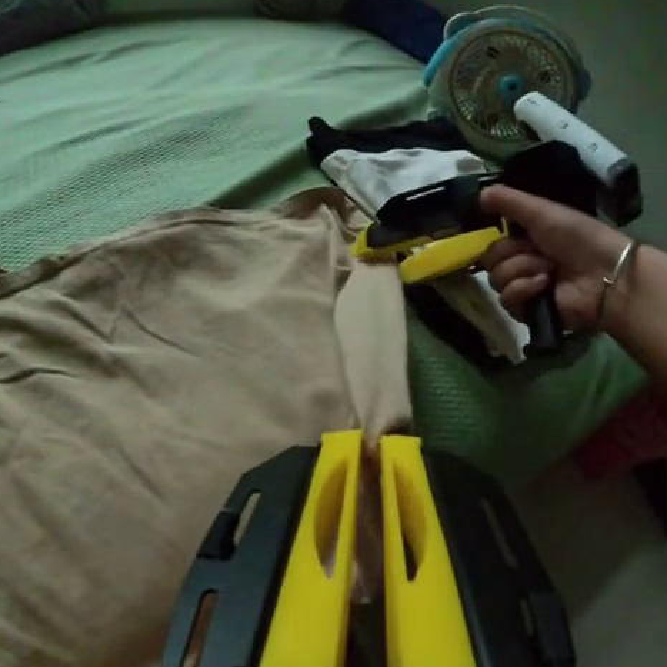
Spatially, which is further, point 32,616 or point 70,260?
point 70,260

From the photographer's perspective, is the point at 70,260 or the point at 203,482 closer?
the point at 203,482

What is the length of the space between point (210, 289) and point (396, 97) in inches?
32.09

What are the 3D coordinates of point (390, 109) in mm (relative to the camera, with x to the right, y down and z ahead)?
(122, -551, 925)

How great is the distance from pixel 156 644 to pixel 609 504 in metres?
1.673

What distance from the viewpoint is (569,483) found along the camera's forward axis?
127.3 centimetres

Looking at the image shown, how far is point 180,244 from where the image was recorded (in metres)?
0.489

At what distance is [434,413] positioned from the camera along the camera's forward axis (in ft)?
1.448

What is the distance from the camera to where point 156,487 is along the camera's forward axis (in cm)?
32.5

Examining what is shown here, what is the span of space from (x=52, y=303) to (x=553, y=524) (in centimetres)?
150.3

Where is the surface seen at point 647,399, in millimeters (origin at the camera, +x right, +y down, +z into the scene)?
(978, 139, 1011)

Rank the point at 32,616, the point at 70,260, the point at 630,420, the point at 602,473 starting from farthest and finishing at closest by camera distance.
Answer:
the point at 602,473 > the point at 630,420 > the point at 70,260 > the point at 32,616

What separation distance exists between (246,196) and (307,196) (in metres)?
0.087

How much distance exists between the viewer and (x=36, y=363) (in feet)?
1.205

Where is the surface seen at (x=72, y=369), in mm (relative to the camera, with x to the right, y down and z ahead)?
(-274, 20, 379)

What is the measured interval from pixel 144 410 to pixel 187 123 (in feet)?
1.952

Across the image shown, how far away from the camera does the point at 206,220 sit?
52.1cm

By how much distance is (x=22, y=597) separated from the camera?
0.236 metres

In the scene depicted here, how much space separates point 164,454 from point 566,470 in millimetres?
1457

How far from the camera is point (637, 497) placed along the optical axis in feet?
4.338

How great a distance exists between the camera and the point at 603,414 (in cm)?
61.6

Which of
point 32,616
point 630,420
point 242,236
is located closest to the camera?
point 32,616

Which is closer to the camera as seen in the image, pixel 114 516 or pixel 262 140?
pixel 114 516
